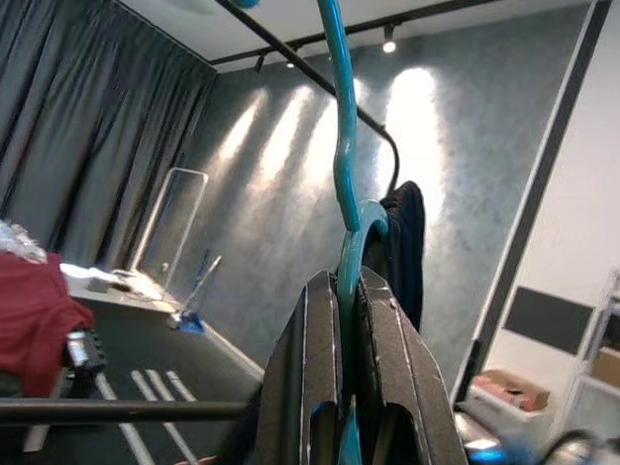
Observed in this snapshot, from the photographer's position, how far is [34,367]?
103.9 centimetres

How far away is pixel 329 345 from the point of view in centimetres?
7.1

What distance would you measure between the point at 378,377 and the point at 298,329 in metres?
0.02

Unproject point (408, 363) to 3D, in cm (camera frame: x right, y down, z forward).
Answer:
(1.7, 2.3, 7.1)

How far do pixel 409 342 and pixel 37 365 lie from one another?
125.3 centimetres

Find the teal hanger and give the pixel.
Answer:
(342,144)

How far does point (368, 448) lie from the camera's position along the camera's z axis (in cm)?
7.0

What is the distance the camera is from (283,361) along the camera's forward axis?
0.238 feet

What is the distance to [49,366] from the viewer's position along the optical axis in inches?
41.65

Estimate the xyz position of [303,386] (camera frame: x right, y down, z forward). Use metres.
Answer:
(-0.001, 0.025, 0.066)

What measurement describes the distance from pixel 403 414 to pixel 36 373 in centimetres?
125.5

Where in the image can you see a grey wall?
(290, 212)

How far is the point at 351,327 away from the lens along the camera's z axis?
8.4 cm

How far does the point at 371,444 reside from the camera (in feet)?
0.23

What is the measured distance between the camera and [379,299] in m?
0.08
